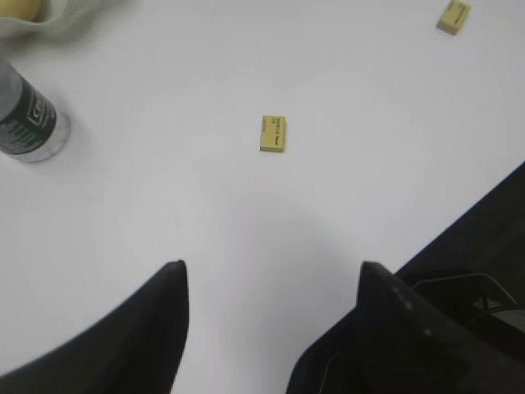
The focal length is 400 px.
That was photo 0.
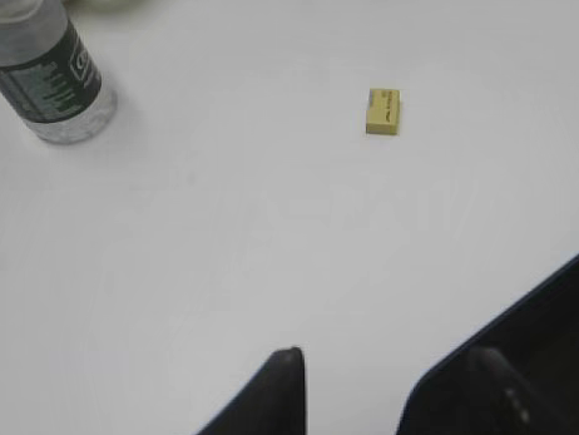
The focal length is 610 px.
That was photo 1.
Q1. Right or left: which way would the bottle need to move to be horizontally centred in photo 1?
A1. right

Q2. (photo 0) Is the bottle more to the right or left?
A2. left

